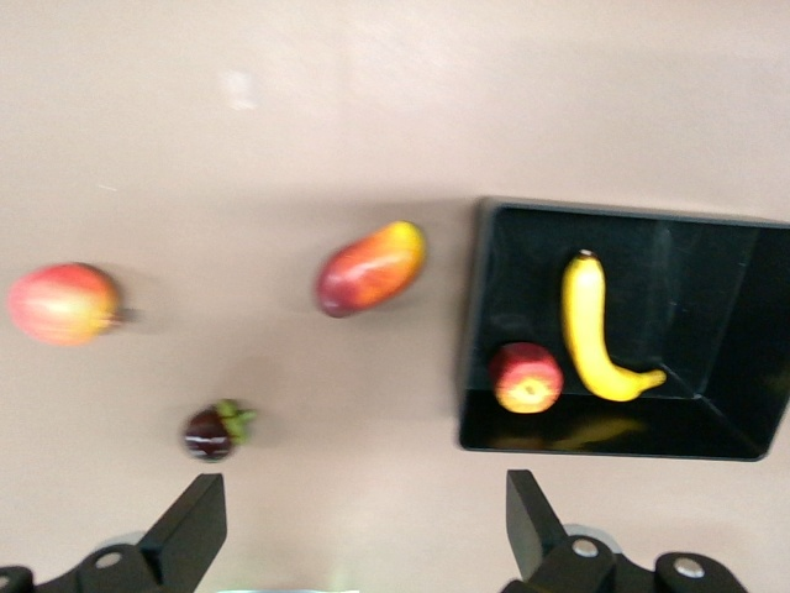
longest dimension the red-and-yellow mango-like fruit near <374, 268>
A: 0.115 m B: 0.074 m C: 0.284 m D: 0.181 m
A: 0.115 m
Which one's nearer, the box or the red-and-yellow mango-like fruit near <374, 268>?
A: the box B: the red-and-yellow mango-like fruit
B: the red-and-yellow mango-like fruit
